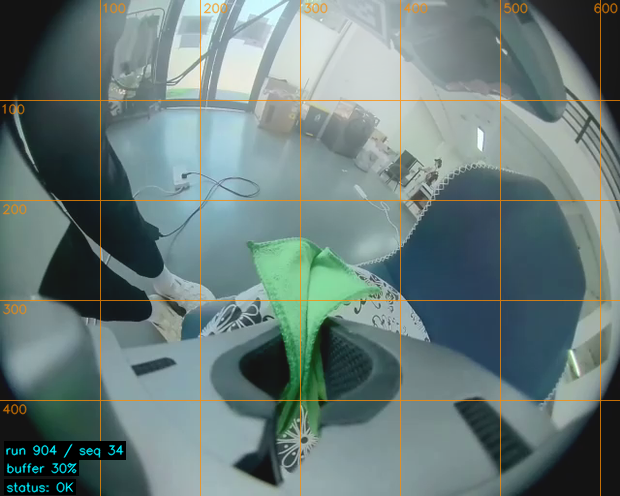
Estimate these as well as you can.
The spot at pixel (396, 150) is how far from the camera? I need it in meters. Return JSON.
{"answer_m": 3.48}
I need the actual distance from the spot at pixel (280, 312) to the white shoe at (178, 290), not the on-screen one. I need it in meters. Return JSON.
{"answer_m": 0.49}
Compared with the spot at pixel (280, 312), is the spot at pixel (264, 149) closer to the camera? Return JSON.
{"answer": false}
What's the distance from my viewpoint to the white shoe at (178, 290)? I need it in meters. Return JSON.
{"answer_m": 0.36}
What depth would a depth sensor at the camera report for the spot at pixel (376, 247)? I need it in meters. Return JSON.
{"answer_m": 1.08}
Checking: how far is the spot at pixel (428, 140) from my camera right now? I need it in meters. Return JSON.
{"answer_m": 3.49}
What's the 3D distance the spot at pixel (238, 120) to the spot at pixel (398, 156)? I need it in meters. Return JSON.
{"answer_m": 4.46}
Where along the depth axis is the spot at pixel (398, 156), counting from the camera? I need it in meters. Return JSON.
{"answer_m": 3.70}
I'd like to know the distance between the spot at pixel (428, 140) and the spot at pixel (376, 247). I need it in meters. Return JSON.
{"answer_m": 5.61}
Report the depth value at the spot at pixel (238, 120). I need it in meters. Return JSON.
{"answer_m": 1.54}
